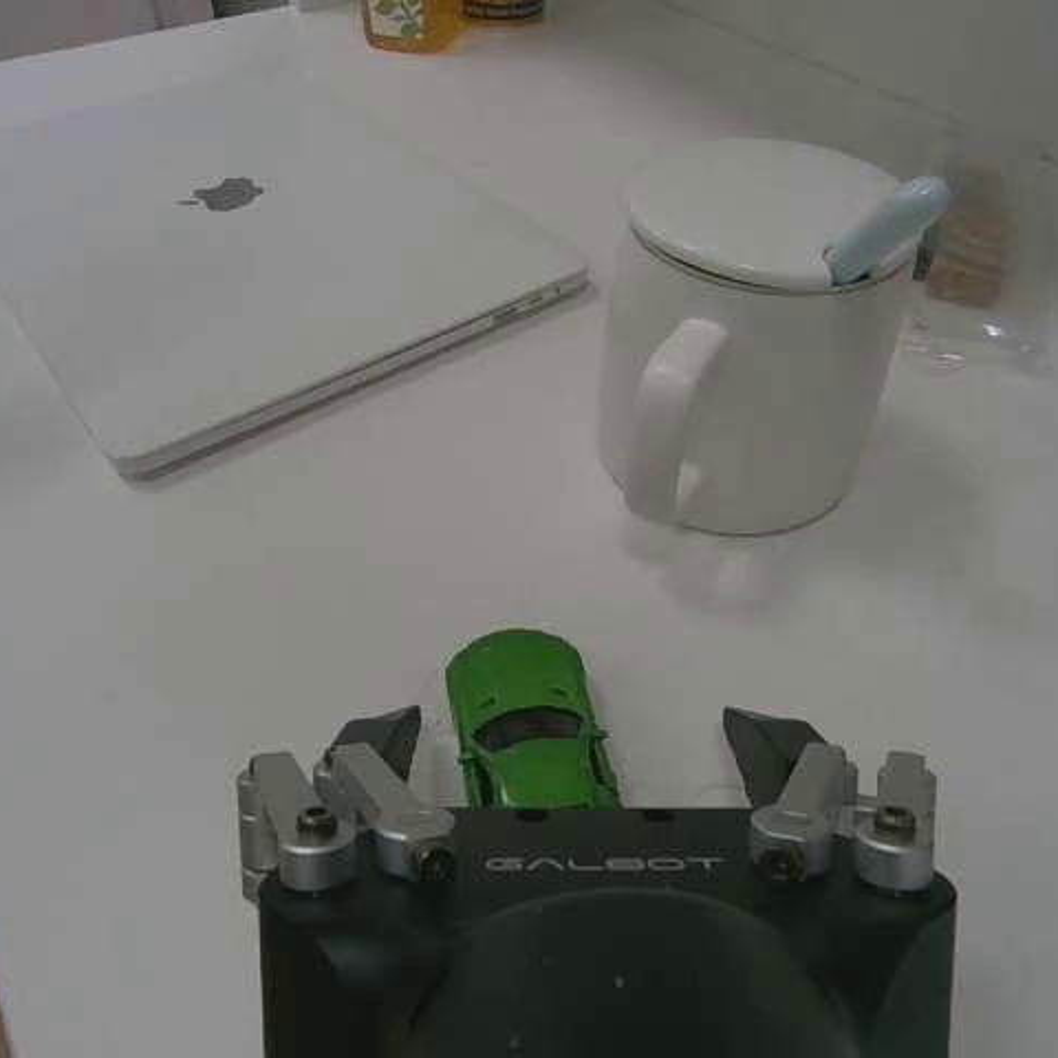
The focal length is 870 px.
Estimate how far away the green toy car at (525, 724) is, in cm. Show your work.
True span: about 3.2 cm
Endpoints: (458, 737), (590, 712)
Span in the image = sqrt((590 - 458)^2 + (737 - 712)^2) = 134 px
Distance from the camera = focal length * true span / span in the image = 870 * 3.2 / 134 = 20.8 cm
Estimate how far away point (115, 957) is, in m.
0.189
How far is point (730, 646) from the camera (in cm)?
24.5
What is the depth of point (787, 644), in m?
0.246
